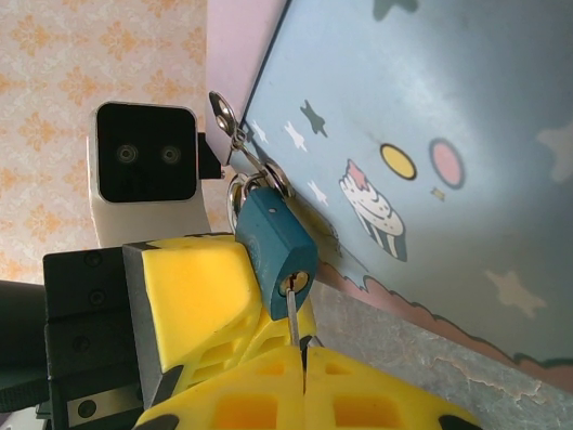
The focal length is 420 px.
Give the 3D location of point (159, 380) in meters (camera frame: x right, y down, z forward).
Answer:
(-0.034, 0.045, 0.117)

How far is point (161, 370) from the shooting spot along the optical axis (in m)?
0.114

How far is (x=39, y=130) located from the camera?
66.7cm

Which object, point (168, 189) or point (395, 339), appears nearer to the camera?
point (168, 189)

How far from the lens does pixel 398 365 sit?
347mm

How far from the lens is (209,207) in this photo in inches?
28.12

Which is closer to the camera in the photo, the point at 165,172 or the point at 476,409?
the point at 165,172

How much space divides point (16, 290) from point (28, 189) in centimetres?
52.7

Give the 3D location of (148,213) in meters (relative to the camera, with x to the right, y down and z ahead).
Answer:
(-0.063, -0.001, 0.197)

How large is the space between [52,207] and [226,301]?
67.1 cm

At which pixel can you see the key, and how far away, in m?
[295, 318], 0.117 m

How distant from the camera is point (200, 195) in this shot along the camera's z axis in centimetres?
20.7

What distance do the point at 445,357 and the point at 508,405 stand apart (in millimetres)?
60

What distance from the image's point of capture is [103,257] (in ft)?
0.555

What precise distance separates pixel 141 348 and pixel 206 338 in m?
0.040

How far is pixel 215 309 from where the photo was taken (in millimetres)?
113

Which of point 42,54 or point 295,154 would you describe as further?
point 42,54

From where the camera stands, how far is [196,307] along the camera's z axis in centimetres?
11.5

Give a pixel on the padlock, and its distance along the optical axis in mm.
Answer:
(273, 243), 107 mm

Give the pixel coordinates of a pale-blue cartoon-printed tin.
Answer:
[477,115]
